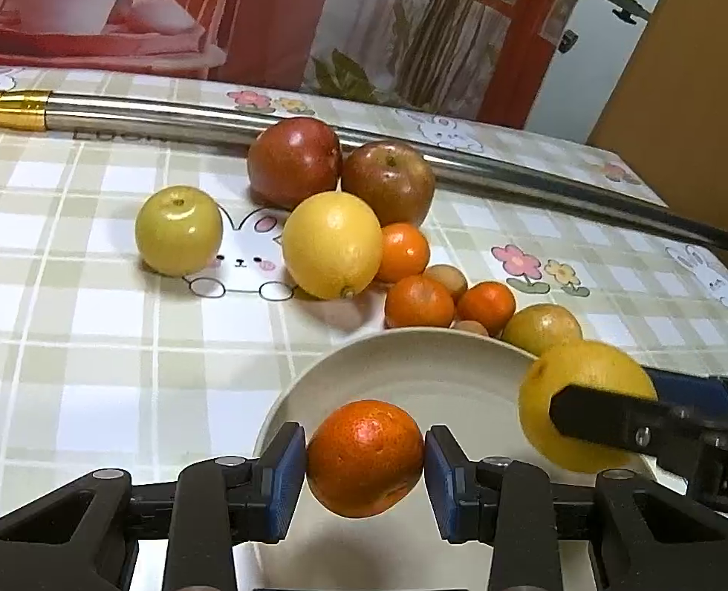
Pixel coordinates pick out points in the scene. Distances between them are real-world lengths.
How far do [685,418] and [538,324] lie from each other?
0.15 meters

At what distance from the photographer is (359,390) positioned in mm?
245

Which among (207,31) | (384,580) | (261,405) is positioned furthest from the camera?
(207,31)

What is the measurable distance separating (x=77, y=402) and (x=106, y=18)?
1.828 feet

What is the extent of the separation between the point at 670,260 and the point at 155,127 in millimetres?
481

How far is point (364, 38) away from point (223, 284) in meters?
0.54

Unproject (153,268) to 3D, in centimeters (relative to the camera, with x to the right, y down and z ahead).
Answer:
(-10.5, -1.4, 26.1)

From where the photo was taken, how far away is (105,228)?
0.943 ft

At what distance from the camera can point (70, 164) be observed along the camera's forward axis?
320 mm

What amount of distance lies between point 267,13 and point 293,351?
0.54 metres

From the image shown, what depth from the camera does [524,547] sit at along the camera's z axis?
71 mm

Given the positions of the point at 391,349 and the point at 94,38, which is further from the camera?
the point at 94,38

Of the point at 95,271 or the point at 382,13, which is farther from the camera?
the point at 382,13

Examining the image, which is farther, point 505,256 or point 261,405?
point 505,256

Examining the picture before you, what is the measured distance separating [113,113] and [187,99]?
104mm

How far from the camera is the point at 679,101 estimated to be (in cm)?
62.3

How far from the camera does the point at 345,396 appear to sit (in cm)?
23.9

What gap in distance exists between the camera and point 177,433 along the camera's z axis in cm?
21.1

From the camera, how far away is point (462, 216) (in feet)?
1.38

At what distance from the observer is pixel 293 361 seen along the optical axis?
260 millimetres

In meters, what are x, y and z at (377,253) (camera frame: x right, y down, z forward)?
(0.007, -0.022, 0.289)

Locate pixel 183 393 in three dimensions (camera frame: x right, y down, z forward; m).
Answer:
(-0.078, 0.042, 0.227)

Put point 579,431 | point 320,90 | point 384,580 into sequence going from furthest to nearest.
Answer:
point 320,90 → point 384,580 → point 579,431
